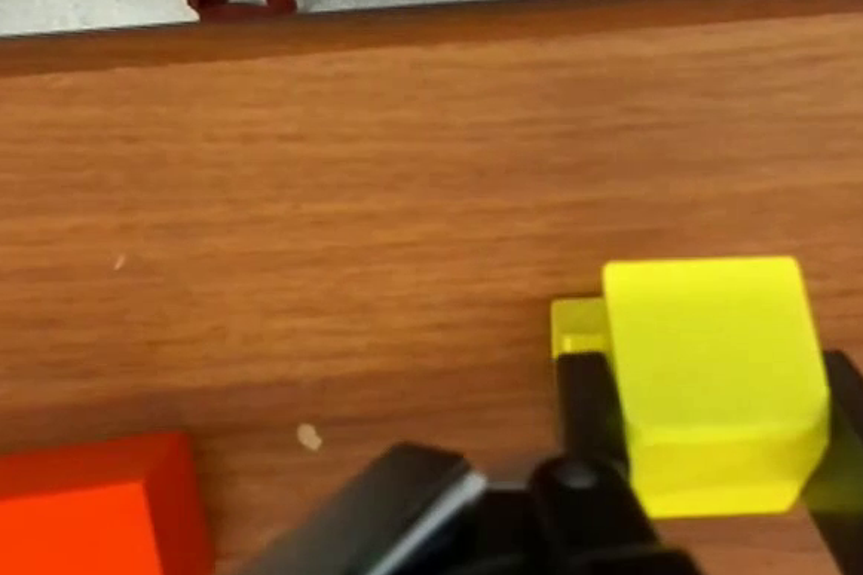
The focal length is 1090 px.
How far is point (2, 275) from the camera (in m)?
0.208
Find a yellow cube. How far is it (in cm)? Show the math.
Position in the image: (716, 360)
Opposite edges: (713, 260), (721, 514)
Apparent size = √((721 − 713)² + (514 − 260)²) = 254 px
True size ≈ 3.9 cm
Depth = focal length × true size ÷ apparent size = 1090 × 3.9 ÷ 254 = 16.7 cm
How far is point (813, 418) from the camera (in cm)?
15.3
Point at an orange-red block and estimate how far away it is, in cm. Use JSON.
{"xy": [17, 557], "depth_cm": 18.4}
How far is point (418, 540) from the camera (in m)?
0.112
